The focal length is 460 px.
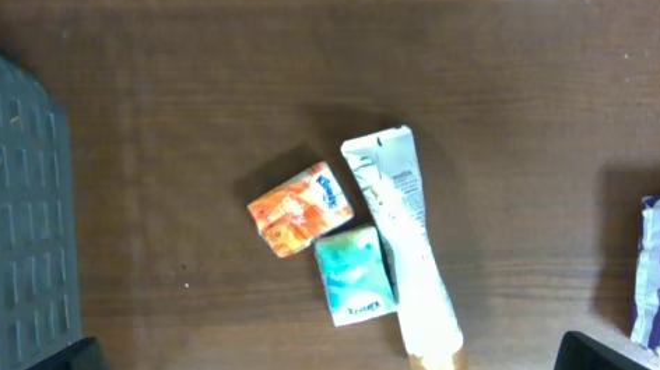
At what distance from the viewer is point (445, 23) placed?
402 mm

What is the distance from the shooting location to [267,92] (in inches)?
15.66

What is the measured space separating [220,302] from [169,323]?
4.8 cm

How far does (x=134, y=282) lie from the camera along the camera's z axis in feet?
1.29

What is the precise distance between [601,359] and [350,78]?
1.133 feet

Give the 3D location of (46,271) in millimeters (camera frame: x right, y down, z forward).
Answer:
(-212, 65, 338)

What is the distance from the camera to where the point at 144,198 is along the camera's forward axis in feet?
1.29

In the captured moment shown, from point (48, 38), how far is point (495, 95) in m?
0.39

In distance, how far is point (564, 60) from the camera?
1.325ft

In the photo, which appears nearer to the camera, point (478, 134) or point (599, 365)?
point (599, 365)

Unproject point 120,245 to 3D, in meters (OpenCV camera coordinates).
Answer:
(-0.181, 0.052, 0.393)

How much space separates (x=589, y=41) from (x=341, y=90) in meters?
0.23

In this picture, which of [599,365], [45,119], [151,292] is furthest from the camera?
[151,292]

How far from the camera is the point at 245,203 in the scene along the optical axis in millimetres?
396

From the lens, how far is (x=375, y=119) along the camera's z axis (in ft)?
1.31

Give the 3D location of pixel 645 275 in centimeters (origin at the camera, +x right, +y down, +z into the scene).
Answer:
(26.6, 7.7, 37.4)

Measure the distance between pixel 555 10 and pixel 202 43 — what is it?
1.028ft

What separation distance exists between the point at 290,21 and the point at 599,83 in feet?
0.92

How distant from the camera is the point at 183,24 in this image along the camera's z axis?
397mm

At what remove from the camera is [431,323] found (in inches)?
13.82

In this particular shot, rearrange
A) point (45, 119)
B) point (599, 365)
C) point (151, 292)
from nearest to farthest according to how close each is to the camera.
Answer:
point (599, 365), point (45, 119), point (151, 292)
